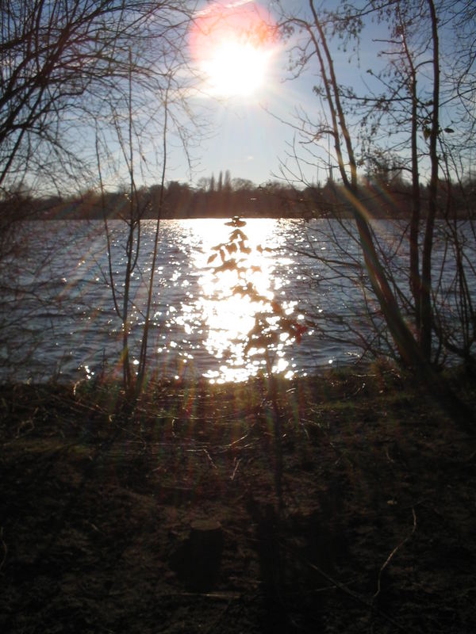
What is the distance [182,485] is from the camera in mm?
4281

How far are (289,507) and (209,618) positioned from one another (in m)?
1.19

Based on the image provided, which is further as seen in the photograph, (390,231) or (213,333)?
(213,333)

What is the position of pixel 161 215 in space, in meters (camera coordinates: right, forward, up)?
(-0.80, 6.89, 1.06)

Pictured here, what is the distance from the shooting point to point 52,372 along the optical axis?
805 cm

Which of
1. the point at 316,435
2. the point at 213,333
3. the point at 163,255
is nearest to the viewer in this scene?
the point at 316,435

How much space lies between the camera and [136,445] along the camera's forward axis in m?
4.99

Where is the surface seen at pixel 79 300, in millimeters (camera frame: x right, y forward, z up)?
(-1620, 6742, 166)

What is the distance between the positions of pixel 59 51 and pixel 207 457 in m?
3.01

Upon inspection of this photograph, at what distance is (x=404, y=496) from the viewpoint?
4062mm

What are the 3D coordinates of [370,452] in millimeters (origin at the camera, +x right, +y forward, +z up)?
(972, 4848, -995)

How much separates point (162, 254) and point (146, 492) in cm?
3980

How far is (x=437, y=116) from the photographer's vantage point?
21.3 feet

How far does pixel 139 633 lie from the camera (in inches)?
107

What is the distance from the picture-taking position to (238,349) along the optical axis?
45.6 feet

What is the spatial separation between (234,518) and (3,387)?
310 centimetres

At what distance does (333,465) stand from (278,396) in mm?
2410

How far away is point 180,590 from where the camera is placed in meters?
3.05

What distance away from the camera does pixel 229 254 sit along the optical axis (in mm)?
6266

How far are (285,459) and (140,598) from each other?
2.00 meters

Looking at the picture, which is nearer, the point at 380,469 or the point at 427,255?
the point at 380,469

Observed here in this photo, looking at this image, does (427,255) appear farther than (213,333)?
No

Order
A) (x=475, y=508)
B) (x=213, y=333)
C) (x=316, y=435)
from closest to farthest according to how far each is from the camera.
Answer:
(x=475, y=508), (x=316, y=435), (x=213, y=333)
